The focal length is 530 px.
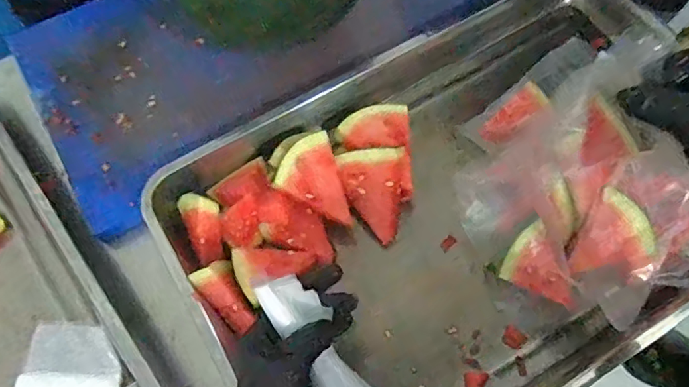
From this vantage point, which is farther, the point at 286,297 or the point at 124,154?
the point at 124,154

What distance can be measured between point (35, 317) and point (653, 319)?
59.3 cm

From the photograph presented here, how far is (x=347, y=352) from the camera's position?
1.617 feet

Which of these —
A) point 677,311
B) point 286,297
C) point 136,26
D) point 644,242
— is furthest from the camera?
point 136,26

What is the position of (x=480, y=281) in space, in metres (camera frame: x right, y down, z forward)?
(0.137, 0.088, 0.517)

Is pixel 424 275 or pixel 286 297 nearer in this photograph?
pixel 286 297

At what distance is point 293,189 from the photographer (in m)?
0.513

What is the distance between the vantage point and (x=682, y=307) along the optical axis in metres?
0.438

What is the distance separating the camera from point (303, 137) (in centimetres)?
54.5

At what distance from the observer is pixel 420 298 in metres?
0.521

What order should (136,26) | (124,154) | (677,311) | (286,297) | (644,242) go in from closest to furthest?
(286,297), (677,311), (644,242), (124,154), (136,26)

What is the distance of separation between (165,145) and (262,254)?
0.585 feet

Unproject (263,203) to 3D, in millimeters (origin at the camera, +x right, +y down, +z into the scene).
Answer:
(-78, 11, 523)

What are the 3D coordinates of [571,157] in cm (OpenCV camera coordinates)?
(22.4, -3.5, 50.7)

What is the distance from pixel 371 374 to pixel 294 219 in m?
0.168

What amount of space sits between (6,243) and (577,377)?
0.592 metres

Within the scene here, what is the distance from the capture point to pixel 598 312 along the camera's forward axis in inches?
18.52

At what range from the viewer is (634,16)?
1.971 feet

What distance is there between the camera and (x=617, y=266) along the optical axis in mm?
481

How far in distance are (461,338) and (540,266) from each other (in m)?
0.103

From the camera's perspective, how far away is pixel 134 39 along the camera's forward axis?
652 mm

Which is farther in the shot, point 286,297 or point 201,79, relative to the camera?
point 201,79

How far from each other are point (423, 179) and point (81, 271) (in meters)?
0.344
